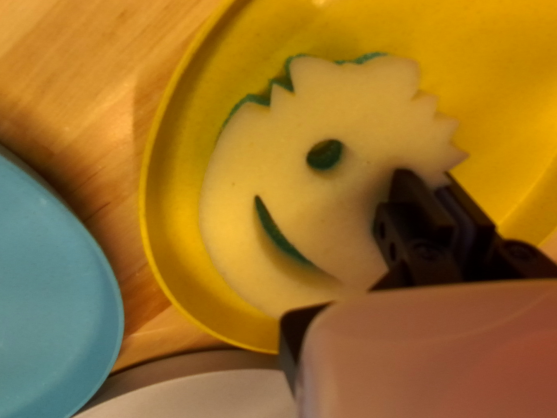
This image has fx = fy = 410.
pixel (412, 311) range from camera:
3.0 inches
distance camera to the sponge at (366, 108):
5.5 inches
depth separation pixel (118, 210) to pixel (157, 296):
1.7 inches
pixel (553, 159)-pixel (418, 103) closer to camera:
Pixel (418, 103)
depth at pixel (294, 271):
6.6 inches
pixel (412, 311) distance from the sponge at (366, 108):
3.3 inches
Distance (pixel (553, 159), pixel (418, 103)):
6.2 inches
